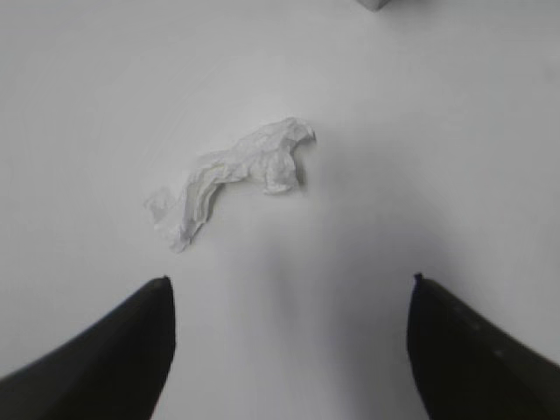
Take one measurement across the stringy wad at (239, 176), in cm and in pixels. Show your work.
Physical size ≈ 10.7 cm
Edges: (155, 223), (314, 135)
Size in the image = √((314 - 155)² + (223 - 135)²) = 182 px
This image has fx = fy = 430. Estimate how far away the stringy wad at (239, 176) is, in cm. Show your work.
Depth = focal length · physical size / size in the image = 430 · 10.7 / 182 = 25.3 cm
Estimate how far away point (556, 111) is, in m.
0.242
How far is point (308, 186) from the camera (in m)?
0.255
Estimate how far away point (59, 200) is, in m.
0.269
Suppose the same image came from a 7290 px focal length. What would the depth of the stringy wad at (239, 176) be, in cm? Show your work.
Depth = focal length · physical size / size in the image = 7290 · 10.7 / 182 = 428.6 cm
